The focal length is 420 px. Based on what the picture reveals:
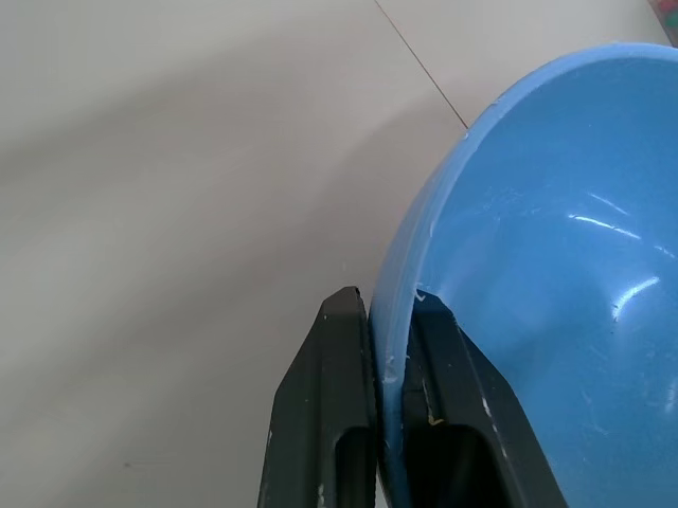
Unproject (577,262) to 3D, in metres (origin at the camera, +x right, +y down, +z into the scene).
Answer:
(0.080, 0.003, 0.135)

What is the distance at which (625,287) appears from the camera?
141mm

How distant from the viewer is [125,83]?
0.123 m

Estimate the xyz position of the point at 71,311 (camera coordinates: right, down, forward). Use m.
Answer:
(-0.067, 0.015, 0.106)

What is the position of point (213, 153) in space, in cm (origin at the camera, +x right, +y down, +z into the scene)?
(-3.8, -3.2, 13.2)

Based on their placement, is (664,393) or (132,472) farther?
(664,393)

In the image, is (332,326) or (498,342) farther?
(498,342)

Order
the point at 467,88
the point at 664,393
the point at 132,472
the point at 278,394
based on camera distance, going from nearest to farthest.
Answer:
1. the point at 278,394
2. the point at 132,472
3. the point at 664,393
4. the point at 467,88

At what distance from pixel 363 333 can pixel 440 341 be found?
0.012m

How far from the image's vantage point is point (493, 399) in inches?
2.43

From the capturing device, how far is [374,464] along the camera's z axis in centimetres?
5.8

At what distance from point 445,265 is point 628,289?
0.074 m

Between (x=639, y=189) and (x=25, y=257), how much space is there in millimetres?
179

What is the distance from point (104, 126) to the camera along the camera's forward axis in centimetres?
11.8

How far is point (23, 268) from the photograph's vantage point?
103mm

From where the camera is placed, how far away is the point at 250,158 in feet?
0.451

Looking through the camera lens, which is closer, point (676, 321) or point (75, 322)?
point (75, 322)

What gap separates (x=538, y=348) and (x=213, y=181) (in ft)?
0.373

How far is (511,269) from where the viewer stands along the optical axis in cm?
12.6

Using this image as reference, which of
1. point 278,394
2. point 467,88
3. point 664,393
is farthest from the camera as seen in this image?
point 467,88

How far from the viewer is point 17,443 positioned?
3.78 inches

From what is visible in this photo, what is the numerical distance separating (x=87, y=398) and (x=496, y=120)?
11.2cm
